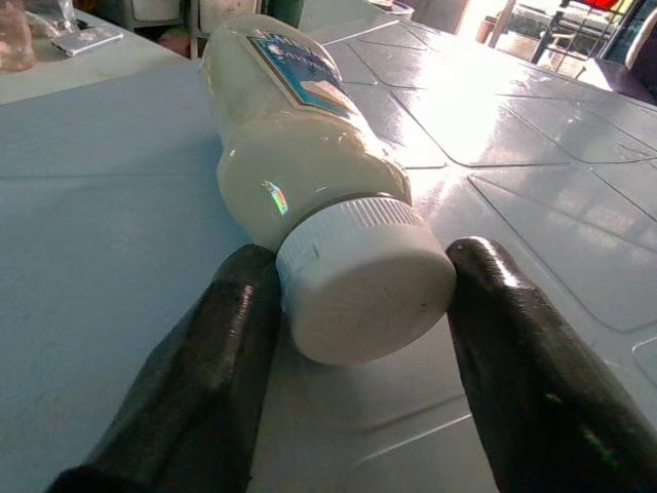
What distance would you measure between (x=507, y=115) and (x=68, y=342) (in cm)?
31.5

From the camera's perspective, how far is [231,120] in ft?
0.429

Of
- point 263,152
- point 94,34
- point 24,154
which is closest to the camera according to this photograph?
point 263,152

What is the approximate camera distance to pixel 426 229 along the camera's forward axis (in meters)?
0.089

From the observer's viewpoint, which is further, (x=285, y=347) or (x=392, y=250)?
(x=285, y=347)

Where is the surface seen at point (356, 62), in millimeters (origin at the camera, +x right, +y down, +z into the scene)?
(23, -142, 327)

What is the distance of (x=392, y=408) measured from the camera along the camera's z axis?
9.7cm

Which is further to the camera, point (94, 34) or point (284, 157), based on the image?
point (94, 34)

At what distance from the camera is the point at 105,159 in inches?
5.87

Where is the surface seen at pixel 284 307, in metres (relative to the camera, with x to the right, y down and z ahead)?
(-0.009, 0.014, 0.089)

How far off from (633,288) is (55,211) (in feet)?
0.696

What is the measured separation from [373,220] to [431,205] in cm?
10.2

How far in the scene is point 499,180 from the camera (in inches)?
8.45

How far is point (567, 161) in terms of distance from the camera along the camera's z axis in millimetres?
263

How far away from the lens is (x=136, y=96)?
195 millimetres

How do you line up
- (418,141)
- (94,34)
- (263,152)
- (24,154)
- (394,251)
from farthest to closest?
(94,34) → (418,141) → (24,154) → (263,152) → (394,251)

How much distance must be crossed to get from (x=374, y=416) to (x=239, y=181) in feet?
0.212

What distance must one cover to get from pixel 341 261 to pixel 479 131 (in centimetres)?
22.3

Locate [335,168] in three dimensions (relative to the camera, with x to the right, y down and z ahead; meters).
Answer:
(0.002, -0.017, 0.096)

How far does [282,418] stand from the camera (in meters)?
0.089

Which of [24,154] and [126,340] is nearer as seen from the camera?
[126,340]

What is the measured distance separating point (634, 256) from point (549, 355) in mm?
166

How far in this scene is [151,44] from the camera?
0.918 meters
